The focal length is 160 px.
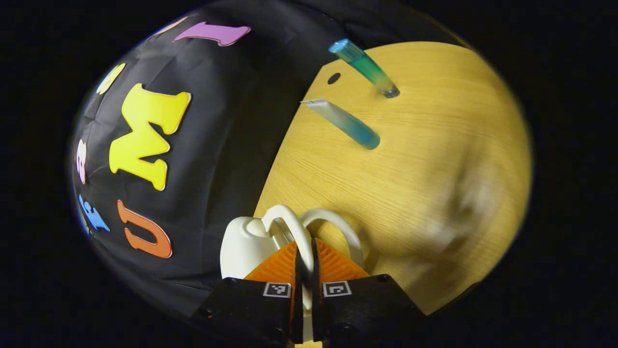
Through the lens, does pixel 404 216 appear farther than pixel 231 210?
No

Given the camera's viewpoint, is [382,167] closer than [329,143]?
Yes

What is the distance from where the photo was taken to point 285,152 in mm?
494

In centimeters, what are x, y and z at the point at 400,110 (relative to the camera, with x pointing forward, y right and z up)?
(20.2, 15.6, 12.5)

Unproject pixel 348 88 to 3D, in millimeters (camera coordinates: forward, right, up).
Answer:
(330, 105, 257)

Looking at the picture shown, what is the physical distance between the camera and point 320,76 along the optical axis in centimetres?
49.1

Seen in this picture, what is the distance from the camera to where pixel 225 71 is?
0.30 metres

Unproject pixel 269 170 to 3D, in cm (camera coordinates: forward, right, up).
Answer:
(54.6, -14.2, 2.2)

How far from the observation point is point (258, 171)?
0.52 meters

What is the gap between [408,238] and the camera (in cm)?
14.1

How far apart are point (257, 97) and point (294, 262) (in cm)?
52.7

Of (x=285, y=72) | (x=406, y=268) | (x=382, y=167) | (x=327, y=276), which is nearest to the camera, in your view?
(x=327, y=276)

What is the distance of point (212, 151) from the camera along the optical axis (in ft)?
1.24

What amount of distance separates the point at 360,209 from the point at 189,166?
0.45 meters

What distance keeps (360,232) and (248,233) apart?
0.495 ft

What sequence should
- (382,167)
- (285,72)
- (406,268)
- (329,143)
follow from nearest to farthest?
(406,268), (382,167), (329,143), (285,72)

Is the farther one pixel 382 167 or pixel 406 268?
pixel 382 167

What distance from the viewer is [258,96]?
1.429 ft

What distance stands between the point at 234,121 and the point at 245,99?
88 mm

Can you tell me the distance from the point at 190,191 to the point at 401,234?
0.53 metres

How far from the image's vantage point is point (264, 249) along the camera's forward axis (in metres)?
0.14

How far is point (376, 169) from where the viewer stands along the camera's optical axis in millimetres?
213

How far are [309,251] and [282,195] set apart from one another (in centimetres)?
32.2
